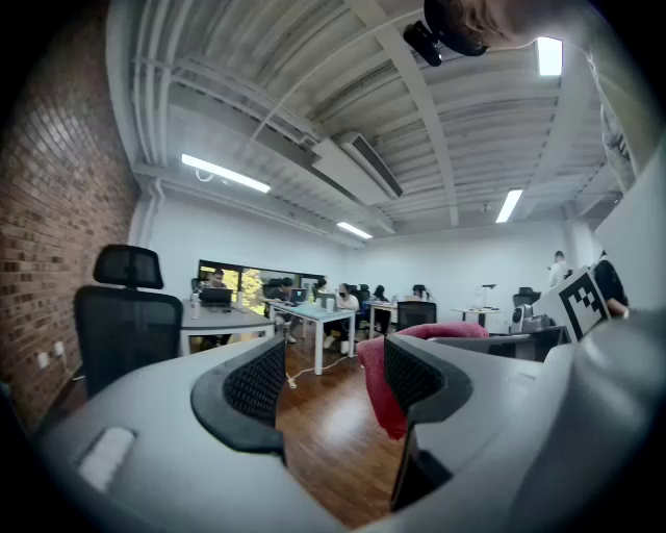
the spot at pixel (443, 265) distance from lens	3.43 m
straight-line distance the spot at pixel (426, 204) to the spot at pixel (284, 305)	3.44 m
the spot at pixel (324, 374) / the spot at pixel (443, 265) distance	3.53 m
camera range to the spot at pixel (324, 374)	1.76 m
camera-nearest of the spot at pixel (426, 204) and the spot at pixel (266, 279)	the spot at pixel (426, 204)
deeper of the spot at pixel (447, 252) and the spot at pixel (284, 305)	the spot at pixel (447, 252)
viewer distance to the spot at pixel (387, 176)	2.04 m
